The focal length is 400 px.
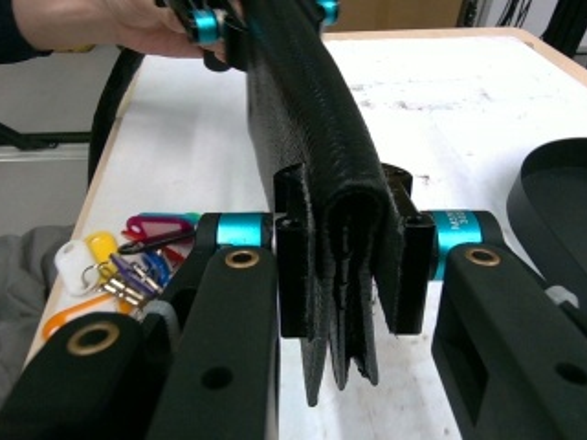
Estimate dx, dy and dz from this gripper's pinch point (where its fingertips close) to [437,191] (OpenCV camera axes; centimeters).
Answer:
(9.9, -2.9, 19.4)

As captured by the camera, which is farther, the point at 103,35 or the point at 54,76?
the point at 54,76

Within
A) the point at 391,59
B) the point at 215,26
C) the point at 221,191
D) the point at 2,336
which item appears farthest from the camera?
the point at 391,59

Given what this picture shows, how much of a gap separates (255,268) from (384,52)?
50.4 centimetres

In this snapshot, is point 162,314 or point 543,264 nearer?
point 162,314

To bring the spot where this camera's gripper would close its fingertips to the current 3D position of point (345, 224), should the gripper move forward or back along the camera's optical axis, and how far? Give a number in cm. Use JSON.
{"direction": "back", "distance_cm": 2.5}

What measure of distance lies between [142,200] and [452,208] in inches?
9.07

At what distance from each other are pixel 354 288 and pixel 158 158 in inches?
11.09

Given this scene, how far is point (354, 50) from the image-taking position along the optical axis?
51.0 centimetres

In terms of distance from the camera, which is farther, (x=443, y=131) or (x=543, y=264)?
(x=443, y=131)

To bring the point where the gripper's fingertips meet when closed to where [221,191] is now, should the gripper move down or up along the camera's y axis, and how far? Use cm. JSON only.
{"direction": "up", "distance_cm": 2.8}

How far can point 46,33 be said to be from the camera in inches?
12.54

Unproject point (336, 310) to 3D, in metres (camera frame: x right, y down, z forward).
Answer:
(0.010, 0.022, 0.095)

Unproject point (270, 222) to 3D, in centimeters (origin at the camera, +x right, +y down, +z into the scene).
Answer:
(-0.5, 0.1, 9.6)

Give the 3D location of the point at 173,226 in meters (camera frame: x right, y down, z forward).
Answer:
(-0.074, 0.004, 0.250)

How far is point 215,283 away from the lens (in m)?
0.071

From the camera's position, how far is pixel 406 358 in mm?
208

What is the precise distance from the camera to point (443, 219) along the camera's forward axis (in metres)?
0.092

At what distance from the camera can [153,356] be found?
0.208ft

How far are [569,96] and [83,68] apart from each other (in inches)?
91.18

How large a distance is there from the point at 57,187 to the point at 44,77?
1007mm

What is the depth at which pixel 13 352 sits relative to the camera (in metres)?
0.322

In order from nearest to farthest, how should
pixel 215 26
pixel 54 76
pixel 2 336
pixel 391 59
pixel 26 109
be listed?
pixel 215 26, pixel 2 336, pixel 391 59, pixel 26 109, pixel 54 76

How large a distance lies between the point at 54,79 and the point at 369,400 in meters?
2.357

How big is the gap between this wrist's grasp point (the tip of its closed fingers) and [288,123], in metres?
0.038

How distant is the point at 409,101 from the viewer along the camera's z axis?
412 mm

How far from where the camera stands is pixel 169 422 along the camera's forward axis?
1.79 inches
